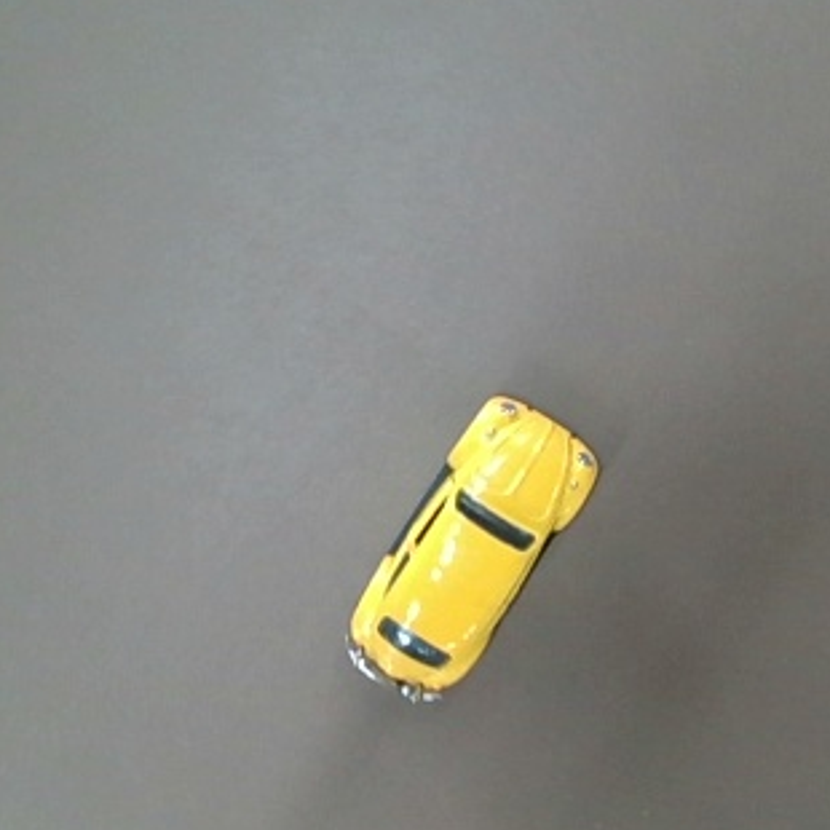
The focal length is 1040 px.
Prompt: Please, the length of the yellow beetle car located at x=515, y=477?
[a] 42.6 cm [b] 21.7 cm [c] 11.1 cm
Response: c

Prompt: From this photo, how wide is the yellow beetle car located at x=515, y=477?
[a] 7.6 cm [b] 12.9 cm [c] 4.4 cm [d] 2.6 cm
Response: c

